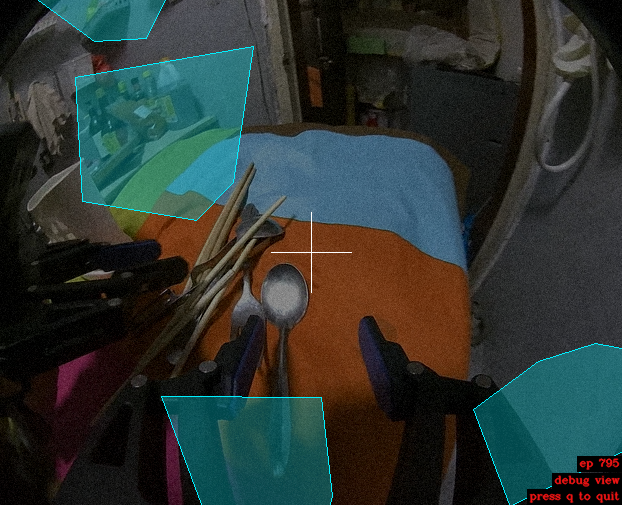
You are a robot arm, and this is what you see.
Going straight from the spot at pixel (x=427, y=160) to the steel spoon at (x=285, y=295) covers twenty-three centimetres.
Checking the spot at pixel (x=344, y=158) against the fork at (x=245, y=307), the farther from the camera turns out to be the spot at pixel (x=344, y=158).
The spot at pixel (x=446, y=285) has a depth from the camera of fifteen centimetres.
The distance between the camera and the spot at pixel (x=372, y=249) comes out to eighteen centimetres.
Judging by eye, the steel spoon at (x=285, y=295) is sixteen centimetres from the camera.
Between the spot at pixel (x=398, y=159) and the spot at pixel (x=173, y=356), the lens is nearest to the spot at pixel (x=173, y=356).
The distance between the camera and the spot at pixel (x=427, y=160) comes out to twenty-five centimetres.
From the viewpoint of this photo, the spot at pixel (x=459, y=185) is thirty-two centimetres away.
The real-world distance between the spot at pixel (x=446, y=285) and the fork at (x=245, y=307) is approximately fifteen centimetres.
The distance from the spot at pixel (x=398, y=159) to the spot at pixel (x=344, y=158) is six centimetres.
